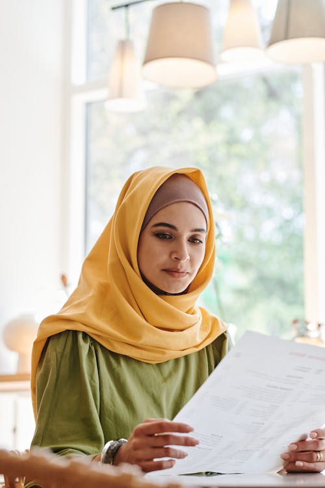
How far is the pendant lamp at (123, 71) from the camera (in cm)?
288.7
